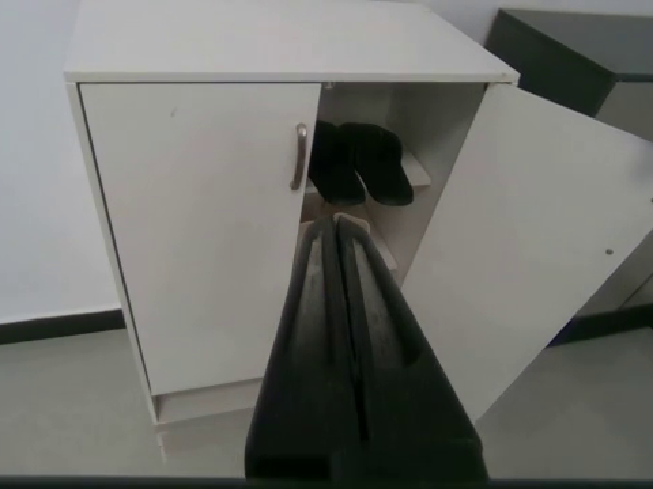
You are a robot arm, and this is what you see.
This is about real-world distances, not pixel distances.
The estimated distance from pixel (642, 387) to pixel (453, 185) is 110.7 centimeters.
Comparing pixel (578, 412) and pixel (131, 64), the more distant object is pixel (578, 412).
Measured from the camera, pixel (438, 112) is 80.2 centimeters away.
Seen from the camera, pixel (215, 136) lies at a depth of 54.0 centimeters.
